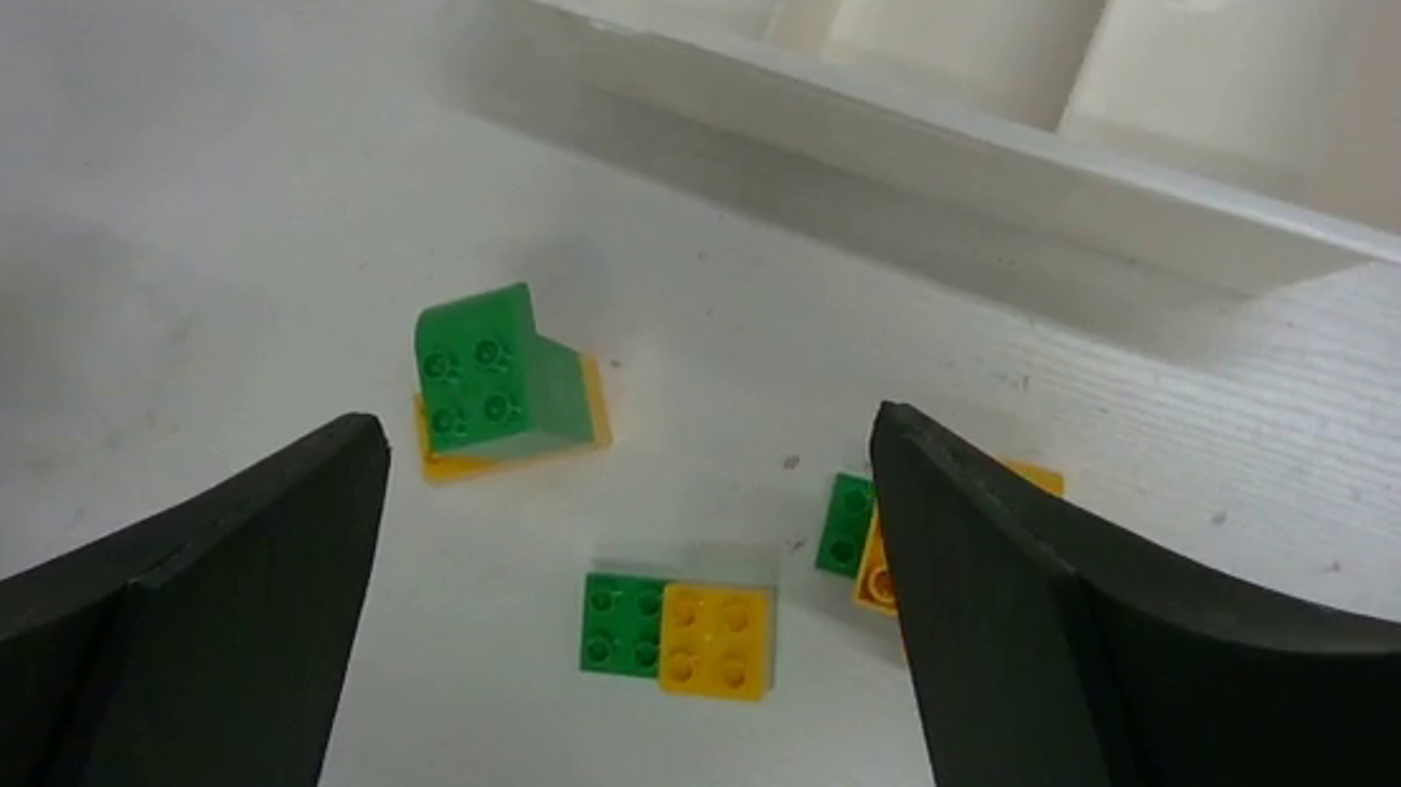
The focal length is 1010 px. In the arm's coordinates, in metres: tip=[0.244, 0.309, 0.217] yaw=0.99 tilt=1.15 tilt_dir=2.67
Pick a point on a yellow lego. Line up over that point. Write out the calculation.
Yellow lego: pixel (716, 625)
Spot straight below the gripper: (797, 508)
Offset right in the picture ≈ -0.022 m
Offset up in the picture ≈ -0.036 m
Picture right, in the arm's axes = (cos(yaw), sin(yaw)) = (cos(0.99), sin(0.99)) = (0.549, 0.836)
Picture up, in the arm's axes = (-sin(yaw), cos(yaw)) = (-0.836, 0.549)
Move = offset right · picture right + offset up · picture up = -0.022 · (0.549, 0.836) + (-0.036) · (-0.836, 0.549) = (0.018, -0.038) m
New position = tip + move = (0.244, 0.309) + (0.018, -0.038) = (0.262, 0.271) m
Distance to move = √(0.018² + (-0.038)²) = 0.042 m
Lined up before the move (within 0.02 m)? 0.042 ≥ 0.02, so no
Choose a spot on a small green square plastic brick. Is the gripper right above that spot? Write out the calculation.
Small green square plastic brick: pixel (851, 503)
Spot straight below the gripper: (797, 508)
Offset right in the picture ≈ 0.018 m
Offset up in the picture ≈ 0.000 m
Picture right, in the arm's axes = (cos(yaw), sin(yaw)) = (cos(0.99), sin(0.99)) = (0.549, 0.836)
Picture up, in the arm's axes = (-sin(yaw), cos(yaw)) = (-0.836, 0.549)
Move = offset right · picture right + offset up · picture up = 0.018 · (0.549, 0.836) + 0.000 · (-0.836, 0.549) = (0.010, 0.015) m
New position = tip + move = (0.244, 0.309) + (0.010, 0.015) = (0.254, 0.324) m
Distance to move = √(0.010² + 0.015²) = 0.018 m
Lined up (within 0.02 m)? 0.018 < 0.02, so yes
